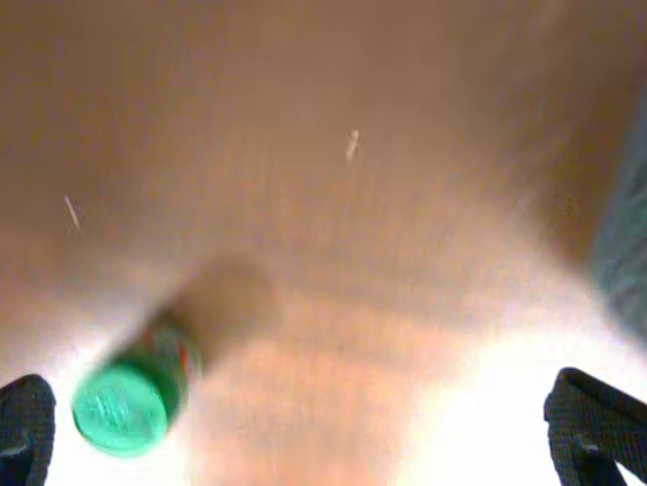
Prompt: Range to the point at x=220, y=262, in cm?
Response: roughly 34.8 centimeters

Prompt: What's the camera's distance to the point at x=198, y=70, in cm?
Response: roughly 31.9 centimeters

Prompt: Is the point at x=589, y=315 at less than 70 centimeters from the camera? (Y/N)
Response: Y

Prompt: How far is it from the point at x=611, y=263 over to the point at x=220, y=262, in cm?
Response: roughly 30.2 centimeters

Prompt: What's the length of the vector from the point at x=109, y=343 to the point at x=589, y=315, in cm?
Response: roughly 39.3 centimeters

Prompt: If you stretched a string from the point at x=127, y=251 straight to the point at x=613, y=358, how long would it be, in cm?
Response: roughly 40.3 centimeters

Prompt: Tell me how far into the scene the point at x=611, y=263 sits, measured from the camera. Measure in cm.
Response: roughly 33.0 centimeters

